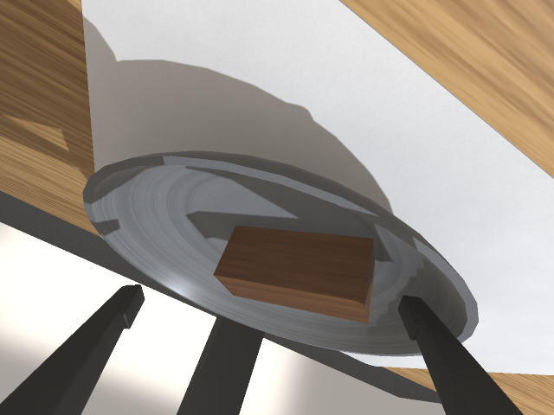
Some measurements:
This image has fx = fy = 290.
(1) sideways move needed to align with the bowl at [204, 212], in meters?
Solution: Roughly 0.035 m to the left.
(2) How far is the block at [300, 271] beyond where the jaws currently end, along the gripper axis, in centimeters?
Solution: Roughly 0.7 cm ahead of the tips.
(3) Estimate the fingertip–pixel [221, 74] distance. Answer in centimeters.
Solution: About 8.3 cm.
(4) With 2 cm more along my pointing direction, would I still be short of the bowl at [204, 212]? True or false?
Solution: True
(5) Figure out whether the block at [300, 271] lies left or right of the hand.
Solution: From what I can see, right.
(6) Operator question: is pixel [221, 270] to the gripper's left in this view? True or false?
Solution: True
